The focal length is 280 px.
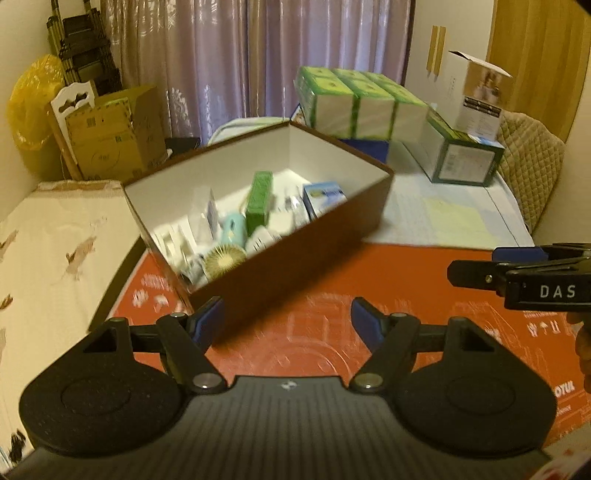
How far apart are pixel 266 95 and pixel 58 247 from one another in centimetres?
132.6

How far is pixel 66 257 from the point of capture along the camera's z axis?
2.374ft

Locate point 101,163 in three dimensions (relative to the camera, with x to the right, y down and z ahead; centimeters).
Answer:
(-86.9, -32.7, 102.1)

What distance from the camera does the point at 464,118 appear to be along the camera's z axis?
1.652 ft

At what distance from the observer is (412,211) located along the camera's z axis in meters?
0.505

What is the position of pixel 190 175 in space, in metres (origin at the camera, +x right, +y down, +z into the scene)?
(-0.165, -0.098, 0.432)

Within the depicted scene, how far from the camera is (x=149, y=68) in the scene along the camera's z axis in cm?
135.1

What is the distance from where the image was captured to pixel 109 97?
1.023 metres

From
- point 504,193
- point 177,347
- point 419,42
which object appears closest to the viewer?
point 177,347

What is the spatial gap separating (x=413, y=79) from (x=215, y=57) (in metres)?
1.118

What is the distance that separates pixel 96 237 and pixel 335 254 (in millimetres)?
850

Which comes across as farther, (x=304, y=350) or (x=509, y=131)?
(x=509, y=131)

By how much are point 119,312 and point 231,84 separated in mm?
1533

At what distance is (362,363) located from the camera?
0.296 meters

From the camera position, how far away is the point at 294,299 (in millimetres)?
363

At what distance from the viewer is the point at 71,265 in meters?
0.703

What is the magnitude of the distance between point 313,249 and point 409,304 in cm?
16.4

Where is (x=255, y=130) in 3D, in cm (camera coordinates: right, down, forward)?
(-6.3, -18.7, 47.2)

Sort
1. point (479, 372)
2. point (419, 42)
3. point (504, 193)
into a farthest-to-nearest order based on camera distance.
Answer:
point (419, 42)
point (504, 193)
point (479, 372)

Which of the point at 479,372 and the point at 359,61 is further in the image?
the point at 359,61

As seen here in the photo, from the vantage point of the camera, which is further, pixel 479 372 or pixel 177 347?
pixel 177 347

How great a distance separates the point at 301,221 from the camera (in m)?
0.438

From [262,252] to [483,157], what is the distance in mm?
602
